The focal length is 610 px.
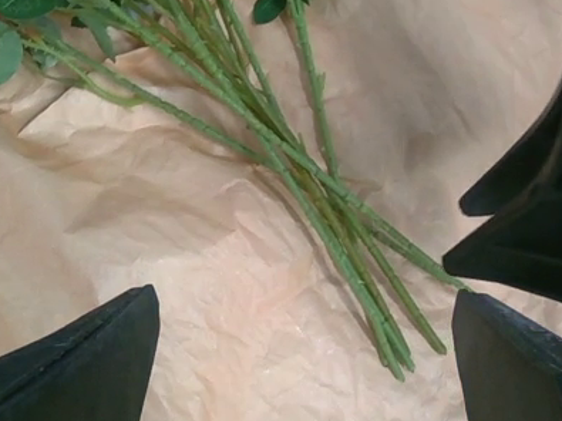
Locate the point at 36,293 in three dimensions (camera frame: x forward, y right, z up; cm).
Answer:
(30.7, -12.0, -4.1)

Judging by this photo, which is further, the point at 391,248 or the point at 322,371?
the point at 391,248

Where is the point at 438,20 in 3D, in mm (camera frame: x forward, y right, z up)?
(414, 108, 129)

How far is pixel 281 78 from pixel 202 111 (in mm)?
56

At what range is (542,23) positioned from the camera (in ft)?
1.471

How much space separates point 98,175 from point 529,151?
239 millimetres

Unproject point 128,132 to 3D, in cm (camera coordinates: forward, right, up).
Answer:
(35.9, -8.7, 4.4)

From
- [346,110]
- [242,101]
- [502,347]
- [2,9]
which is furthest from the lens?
[346,110]

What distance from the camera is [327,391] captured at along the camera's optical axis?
365 millimetres

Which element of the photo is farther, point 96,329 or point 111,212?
point 111,212

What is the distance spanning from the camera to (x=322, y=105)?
386 mm

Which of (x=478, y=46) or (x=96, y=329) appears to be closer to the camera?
(x=96, y=329)

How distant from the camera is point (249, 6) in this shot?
1.294 ft

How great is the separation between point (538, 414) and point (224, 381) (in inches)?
10.38

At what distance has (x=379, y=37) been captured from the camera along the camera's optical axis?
1.348 ft

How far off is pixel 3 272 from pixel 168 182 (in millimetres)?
98

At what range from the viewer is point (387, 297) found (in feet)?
1.281

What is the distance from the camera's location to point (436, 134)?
15.95 inches

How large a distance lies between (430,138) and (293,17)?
4.65 inches

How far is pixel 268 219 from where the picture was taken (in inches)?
14.24

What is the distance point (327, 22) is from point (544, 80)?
0.548 ft

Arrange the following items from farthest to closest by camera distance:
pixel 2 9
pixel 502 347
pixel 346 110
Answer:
pixel 346 110 → pixel 2 9 → pixel 502 347

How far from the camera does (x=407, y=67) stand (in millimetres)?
405
